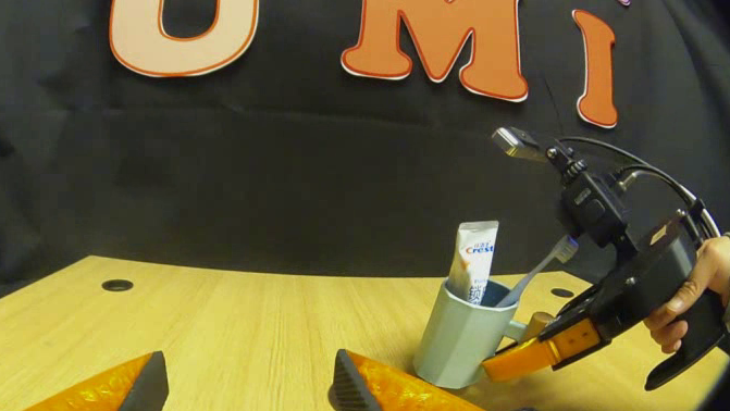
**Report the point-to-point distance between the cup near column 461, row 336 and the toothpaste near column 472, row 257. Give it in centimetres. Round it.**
9 cm

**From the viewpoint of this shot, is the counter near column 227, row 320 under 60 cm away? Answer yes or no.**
Yes

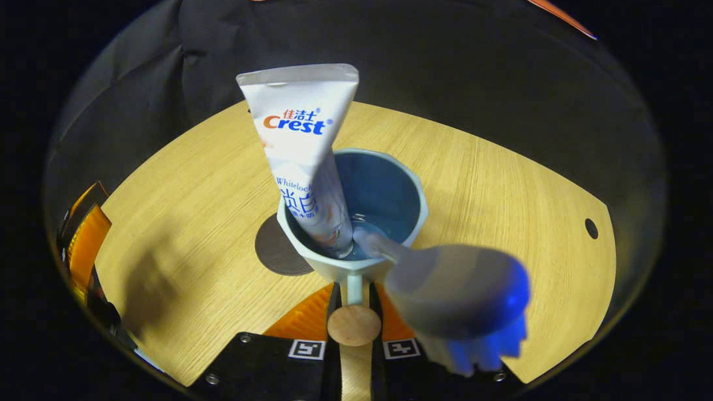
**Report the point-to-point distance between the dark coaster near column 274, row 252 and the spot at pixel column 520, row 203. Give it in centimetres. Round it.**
37 cm

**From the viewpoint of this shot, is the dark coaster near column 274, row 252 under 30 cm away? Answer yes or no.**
Yes

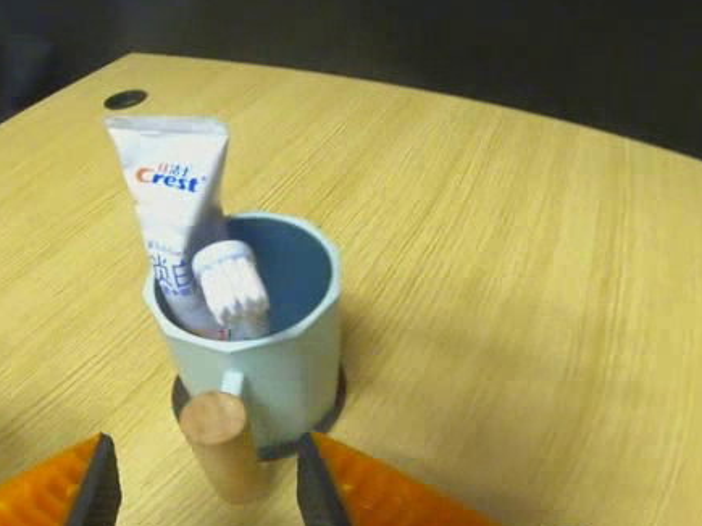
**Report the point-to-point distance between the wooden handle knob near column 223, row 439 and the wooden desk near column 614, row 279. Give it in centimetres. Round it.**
30 cm

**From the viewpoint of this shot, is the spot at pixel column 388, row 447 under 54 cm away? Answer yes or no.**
Yes

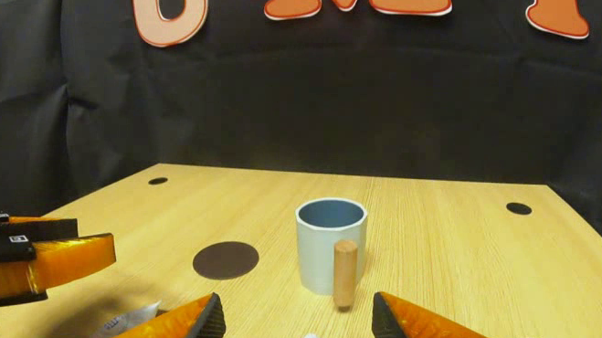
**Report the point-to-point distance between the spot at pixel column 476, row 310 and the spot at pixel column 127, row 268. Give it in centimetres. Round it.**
46 cm

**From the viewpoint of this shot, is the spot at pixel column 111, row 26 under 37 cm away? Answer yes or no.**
No

